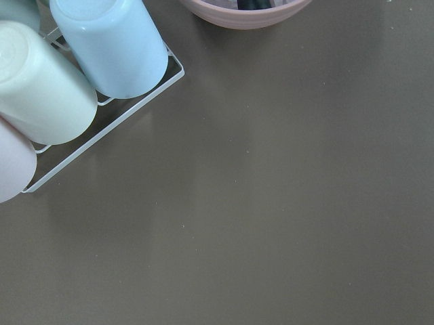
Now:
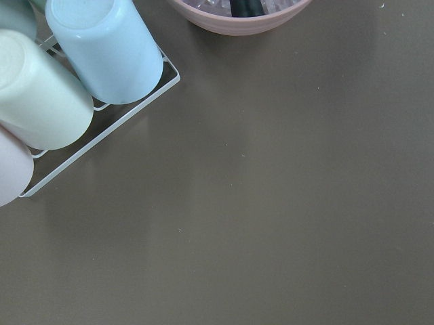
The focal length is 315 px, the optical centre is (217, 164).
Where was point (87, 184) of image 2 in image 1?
[90, 180]
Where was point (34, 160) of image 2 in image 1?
[37, 155]
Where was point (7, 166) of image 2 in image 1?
[11, 160]
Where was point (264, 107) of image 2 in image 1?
[269, 103]
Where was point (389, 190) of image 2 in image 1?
[395, 187]
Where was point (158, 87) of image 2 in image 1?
[162, 81]
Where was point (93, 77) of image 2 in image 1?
[97, 70]
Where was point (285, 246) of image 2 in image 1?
[290, 243]
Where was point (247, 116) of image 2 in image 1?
[252, 111]
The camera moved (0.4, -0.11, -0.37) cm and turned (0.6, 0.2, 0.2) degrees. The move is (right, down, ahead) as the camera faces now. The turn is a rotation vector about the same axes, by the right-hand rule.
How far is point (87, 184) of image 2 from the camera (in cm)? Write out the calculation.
Match in image 1: (90, 180)
Lens distortion: small
Without the rotation = (90, 180) rotated by (-0.6, -0.2, -0.2) degrees = (89, 184)
Shift in x = 89 - 87 = 2 px, too small to triangulate
Estimated depth ≈ 36.1 cm
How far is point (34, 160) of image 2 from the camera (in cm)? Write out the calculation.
Match in image 1: (37, 155)
Lens distortion: small
Without the rotation = (37, 155) rotated by (-0.6, -0.2, -0.2) degrees = (36, 159)
Shift in x = 36 - 34 = 2 px, too small to triangulate
Estimated depth ≈ 36.2 cm
